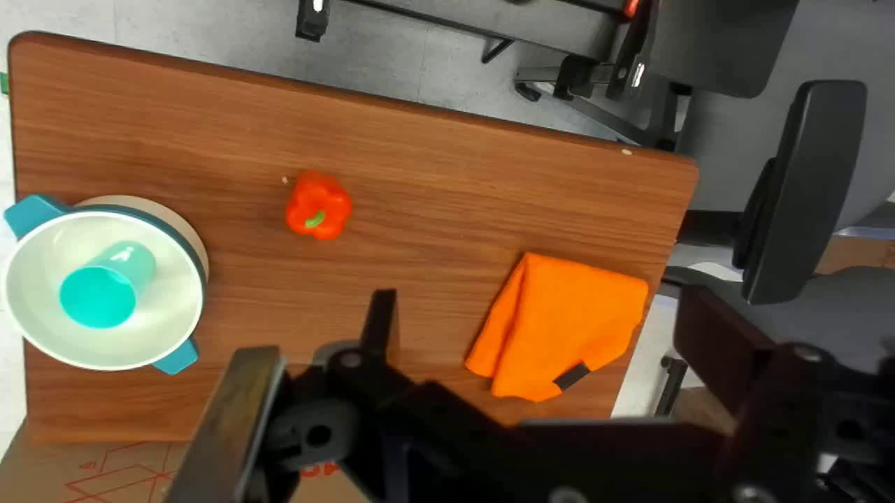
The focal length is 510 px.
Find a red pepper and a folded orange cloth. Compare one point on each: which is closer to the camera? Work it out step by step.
Red pepper: pixel (318, 207), depth ≈ 37.7 cm
Folded orange cloth: pixel (573, 315), depth ≈ 51.1 cm
Compare the depths: 37.7 < 51.1
Closer: red pepper
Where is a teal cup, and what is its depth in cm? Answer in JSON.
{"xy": [105, 286], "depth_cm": 35.0}
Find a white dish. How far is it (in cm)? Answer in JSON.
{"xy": [168, 315], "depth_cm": 41.2}
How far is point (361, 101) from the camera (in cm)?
41.3
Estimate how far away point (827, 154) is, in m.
0.51
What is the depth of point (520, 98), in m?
1.18
